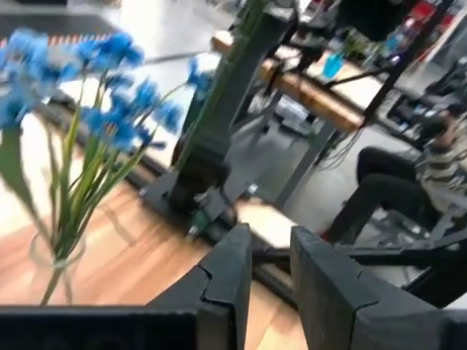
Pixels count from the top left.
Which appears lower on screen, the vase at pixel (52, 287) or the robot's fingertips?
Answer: the vase at pixel (52, 287)
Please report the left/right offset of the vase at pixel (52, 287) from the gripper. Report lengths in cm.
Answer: left 19.5 centimeters
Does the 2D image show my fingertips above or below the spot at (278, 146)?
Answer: below
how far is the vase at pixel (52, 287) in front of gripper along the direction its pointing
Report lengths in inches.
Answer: approximately 6.4 inches
